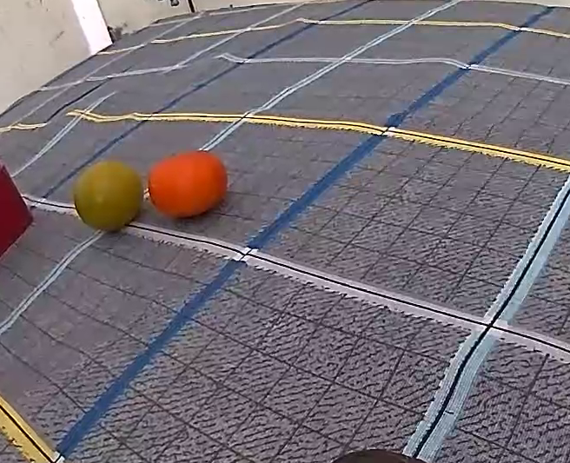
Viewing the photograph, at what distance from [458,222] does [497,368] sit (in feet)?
0.241

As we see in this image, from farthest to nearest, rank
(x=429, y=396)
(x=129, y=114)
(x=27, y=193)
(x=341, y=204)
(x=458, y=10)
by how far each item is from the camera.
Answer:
(x=458, y=10) → (x=129, y=114) → (x=27, y=193) → (x=341, y=204) → (x=429, y=396)

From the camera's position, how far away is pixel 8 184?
307 millimetres

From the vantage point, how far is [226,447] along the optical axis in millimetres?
145

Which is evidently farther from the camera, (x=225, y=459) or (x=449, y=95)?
(x=449, y=95)

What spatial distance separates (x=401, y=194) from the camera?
22.7 centimetres

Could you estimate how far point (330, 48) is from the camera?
17.18 inches

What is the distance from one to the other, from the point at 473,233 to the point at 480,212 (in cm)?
1.4

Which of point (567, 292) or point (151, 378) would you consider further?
point (151, 378)

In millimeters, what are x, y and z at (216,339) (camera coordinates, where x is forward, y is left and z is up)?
(184, 24, -37)

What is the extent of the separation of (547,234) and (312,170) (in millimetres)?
119

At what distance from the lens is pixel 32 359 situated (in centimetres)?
20.8

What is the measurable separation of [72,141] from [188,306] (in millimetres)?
291

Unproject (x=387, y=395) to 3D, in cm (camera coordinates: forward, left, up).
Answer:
(14.5, -2.9, -4.7)

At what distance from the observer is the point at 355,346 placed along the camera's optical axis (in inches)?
6.42

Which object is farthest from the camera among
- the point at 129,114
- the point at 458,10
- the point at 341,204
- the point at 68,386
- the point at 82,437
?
the point at 458,10

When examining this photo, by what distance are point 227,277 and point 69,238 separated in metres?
0.125

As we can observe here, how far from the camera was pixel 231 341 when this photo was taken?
181mm

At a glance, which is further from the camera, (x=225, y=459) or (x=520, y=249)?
(x=520, y=249)

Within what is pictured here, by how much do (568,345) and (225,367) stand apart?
0.359ft

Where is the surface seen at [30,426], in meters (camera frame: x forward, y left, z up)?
(0.177, 0.099, -0.066)

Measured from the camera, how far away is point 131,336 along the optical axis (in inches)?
7.84

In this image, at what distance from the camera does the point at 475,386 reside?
139 millimetres
